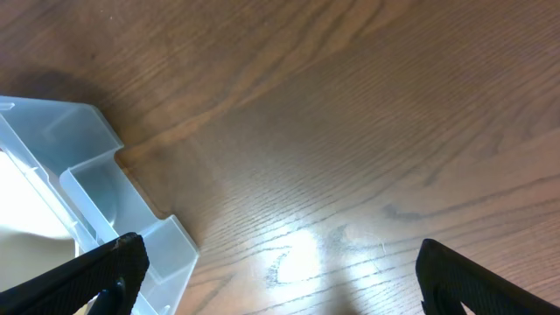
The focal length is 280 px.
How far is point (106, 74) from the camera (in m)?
0.326
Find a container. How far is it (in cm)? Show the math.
Position in the image: (61, 143)
Edge pixels: (24, 99), (181, 294)
Size in pixels = √((181 - 24)² + (294 - 99)²) = 250 px
Actual size ≈ 24.2 cm
Depth = focal length · actual size / size in pixels = 280 · 24.2 / 250 = 27.1 cm
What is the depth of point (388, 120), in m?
0.307
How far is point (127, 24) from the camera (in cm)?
31.2
